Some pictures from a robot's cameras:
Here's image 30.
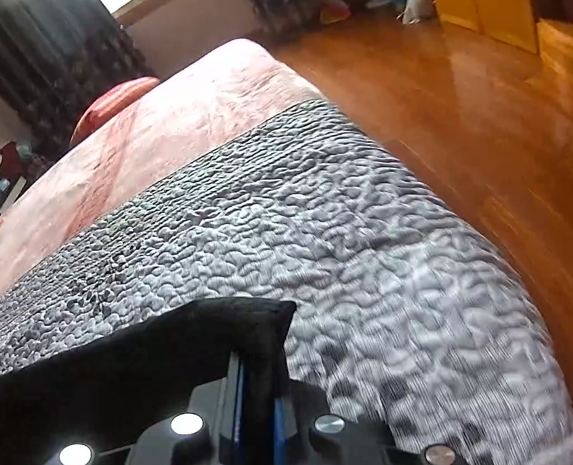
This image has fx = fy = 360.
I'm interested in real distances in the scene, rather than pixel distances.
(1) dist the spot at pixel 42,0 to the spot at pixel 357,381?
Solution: approximately 131.4 inches
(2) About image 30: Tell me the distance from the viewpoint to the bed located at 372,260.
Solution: approximately 14.4 inches
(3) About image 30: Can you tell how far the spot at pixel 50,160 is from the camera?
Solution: approximately 105.3 inches
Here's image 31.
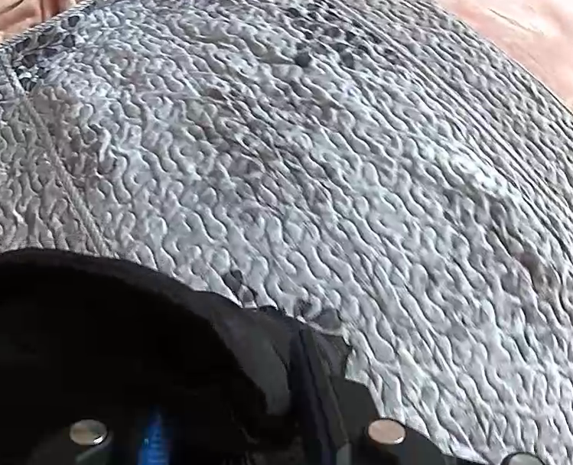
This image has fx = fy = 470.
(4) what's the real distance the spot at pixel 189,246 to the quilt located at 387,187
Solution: approximately 9.1 inches
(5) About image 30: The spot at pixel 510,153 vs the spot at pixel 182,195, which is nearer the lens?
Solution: the spot at pixel 182,195
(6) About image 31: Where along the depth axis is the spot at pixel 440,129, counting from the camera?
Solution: approximately 22.4 inches
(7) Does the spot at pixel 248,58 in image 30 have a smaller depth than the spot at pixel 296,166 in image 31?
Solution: no
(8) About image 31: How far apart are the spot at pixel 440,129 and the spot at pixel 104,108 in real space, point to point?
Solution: approximately 17.1 inches
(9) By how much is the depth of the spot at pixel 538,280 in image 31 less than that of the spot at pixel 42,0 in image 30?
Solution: 58.5 inches
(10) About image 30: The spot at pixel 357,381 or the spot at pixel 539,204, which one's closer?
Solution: the spot at pixel 357,381
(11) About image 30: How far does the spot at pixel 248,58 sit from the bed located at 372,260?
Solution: approximately 35.6 inches
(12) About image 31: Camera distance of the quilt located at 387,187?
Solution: approximately 20.8 inches
